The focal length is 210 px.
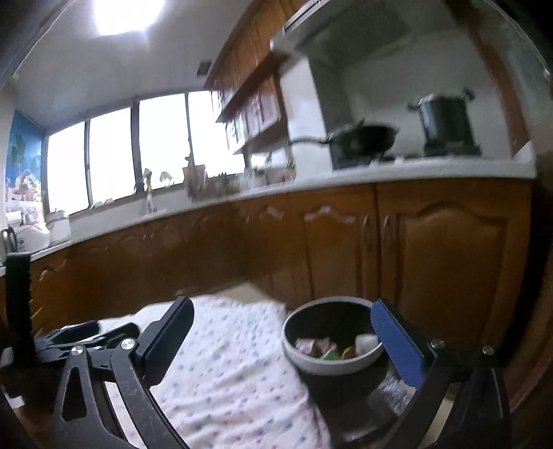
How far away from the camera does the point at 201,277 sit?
5.551 feet

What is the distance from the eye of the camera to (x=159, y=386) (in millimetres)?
271

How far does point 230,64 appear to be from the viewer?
142.4 cm

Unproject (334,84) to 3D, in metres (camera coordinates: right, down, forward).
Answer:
(0.326, -0.944, 1.044)

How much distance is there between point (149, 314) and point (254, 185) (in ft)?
4.554

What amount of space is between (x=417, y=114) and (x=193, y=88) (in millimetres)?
2529

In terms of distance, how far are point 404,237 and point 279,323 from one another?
406 millimetres

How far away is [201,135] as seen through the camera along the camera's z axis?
221.5 centimetres

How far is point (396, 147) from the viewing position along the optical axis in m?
0.954

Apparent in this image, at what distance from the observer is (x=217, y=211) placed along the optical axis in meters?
1.708

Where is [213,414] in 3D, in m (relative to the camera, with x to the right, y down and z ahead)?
(-0.098, 0.257, 0.216)

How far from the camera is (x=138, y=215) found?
1.822m

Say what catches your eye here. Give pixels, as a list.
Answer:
- bin (331, 359)

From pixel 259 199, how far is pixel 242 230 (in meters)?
0.457

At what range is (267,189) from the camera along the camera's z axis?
1.073m

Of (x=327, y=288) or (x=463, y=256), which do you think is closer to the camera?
(x=463, y=256)

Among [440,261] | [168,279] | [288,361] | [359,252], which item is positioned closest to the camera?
[288,361]
